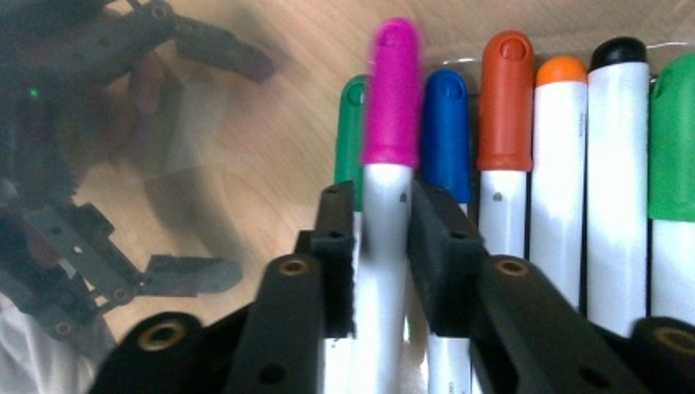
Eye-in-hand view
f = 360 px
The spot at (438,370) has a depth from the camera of 10.3cm.
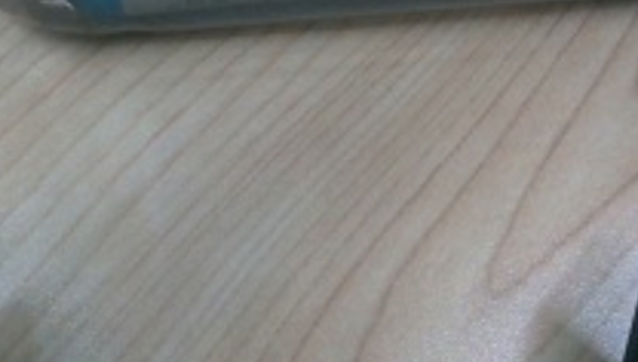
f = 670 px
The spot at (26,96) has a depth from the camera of 11.4cm.
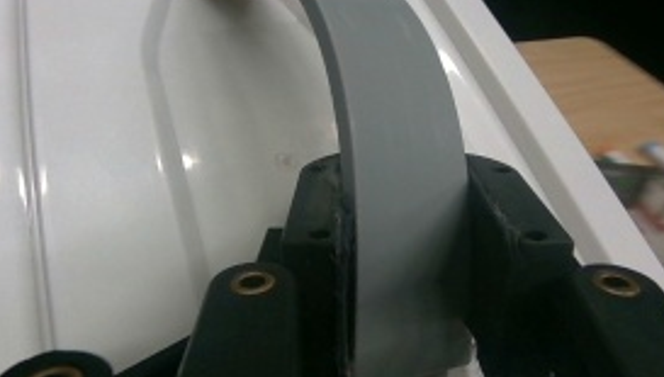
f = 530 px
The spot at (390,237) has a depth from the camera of 8.6cm.
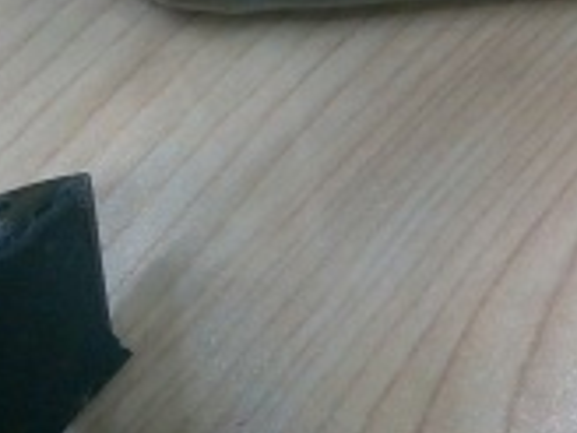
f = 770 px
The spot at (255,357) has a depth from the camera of 10.1cm.
